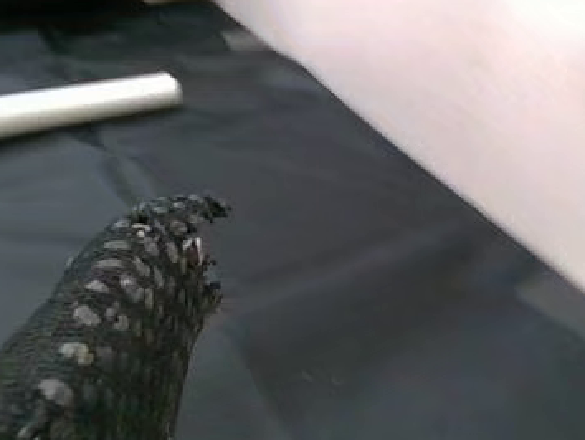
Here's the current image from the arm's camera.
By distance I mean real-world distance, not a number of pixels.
The point at 252,58 and the point at 311,202 are 30 centimeters apart.
The point at 570,361 and the point at 141,157 are 34 centimeters apart.
The point at 342,176 has a depth from the camera of 50 centimeters.
Seen from the camera, the point at 395,207 lies at a depth of 46 centimeters.
